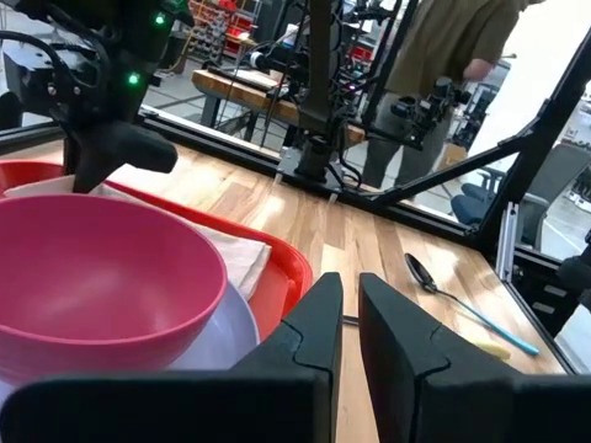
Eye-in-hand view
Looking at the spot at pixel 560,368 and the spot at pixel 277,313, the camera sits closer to the spot at pixel 277,313.
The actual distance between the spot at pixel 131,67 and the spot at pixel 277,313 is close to 26 centimeters.
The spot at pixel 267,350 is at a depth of 7 centimeters.
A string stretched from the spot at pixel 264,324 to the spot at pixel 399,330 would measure 31 centimeters.
